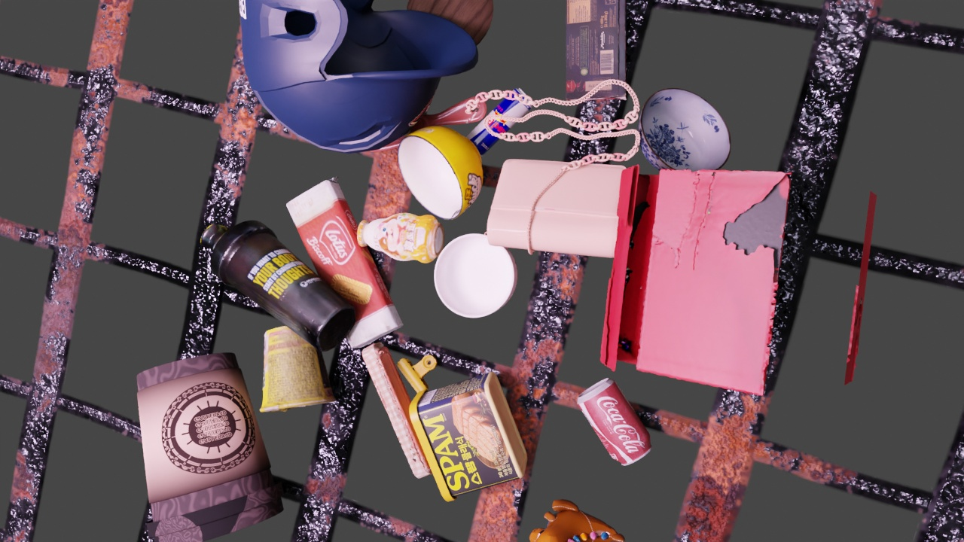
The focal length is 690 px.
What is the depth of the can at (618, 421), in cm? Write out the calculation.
Opposite edges: (592, 385), (640, 460)
Actual size ≈ 10.8 cm
Size in pixels = √((640 − 592)² + (460 − 385)²) = 89 px
Depth = focal length × actual size / size in pixels = 690 × 10.8 / 89 = 83.7 cm
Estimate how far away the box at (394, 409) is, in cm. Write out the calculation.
Opposite edges: (370, 344), (429, 475)
Actual size ≈ 18.8 cm
Size in pixels = √((429 − 370)² + (475 − 344)²) = 144 px
Depth = focal length × actual size / size in pixels = 690 × 18.8 / 144 = 90.1 cm
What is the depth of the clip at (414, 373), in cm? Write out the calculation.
Opposite edges: (396, 365), (436, 365)
Actual size ≈ 5.3 cm
Size in pixels = 436 − 396 = 40 px
Depth = focal length × actual size / size in pixels = 690 × 5.3 / 40 = 91.4 cm
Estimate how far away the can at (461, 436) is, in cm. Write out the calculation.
Opposite edges: (450, 384), (489, 487)
Actual size ≈ 13.8 cm
Size in pixels = √((489 − 450)² + (487 − 384)²) = 110 px
Depth = focal length × actual size / size in pixels = 690 × 13.8 / 110 = 86.6 cm
